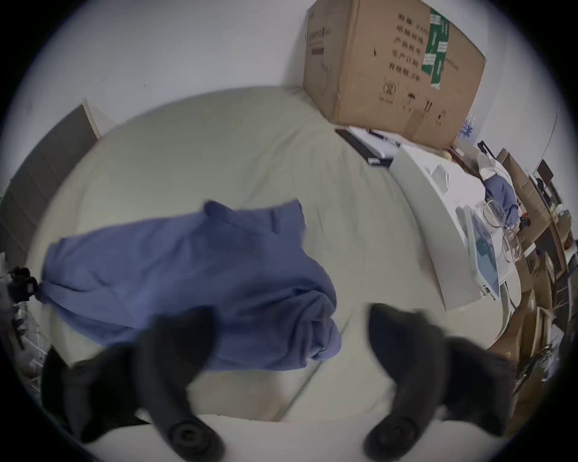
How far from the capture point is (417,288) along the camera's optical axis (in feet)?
0.55

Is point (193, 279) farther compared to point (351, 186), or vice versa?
point (351, 186)

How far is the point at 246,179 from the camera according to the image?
0.818 feet

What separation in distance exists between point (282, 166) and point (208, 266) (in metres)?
0.19

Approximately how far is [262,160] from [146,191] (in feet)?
0.73

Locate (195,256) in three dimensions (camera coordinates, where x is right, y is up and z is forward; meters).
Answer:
(-0.124, -0.033, 0.205)

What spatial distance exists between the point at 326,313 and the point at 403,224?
173 millimetres

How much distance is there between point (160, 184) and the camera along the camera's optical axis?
0.24 metres

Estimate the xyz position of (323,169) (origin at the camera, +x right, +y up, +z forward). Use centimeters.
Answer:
(5.8, 10.4, 27.3)

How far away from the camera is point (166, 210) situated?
0.21m

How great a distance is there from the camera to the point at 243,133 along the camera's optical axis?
0.34 metres

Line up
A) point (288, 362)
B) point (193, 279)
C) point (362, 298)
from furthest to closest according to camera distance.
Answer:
point (193, 279), point (362, 298), point (288, 362)

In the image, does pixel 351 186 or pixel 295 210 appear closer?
pixel 295 210

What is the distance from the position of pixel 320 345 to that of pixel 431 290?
164 mm

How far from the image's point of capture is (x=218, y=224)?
0.700ft

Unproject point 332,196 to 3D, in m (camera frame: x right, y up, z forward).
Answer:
(0.063, 0.051, 0.240)

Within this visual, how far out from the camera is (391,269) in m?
0.18

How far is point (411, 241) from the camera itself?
20.5cm

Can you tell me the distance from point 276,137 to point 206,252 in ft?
0.89

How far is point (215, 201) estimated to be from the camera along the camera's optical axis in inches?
8.66

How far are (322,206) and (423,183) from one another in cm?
16.9

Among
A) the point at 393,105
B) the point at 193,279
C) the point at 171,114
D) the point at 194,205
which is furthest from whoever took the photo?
the point at 171,114

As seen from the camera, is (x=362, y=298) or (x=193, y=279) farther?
(x=193, y=279)
